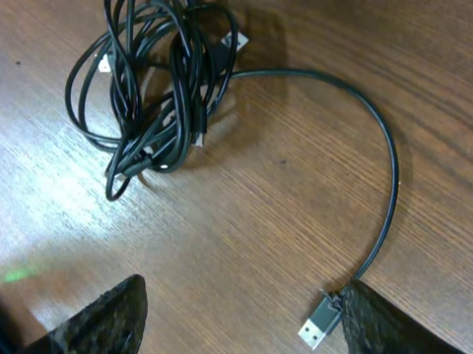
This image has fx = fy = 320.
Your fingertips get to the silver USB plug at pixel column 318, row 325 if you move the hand 4.1cm to the right, 8.3cm down and 5.9cm forward.
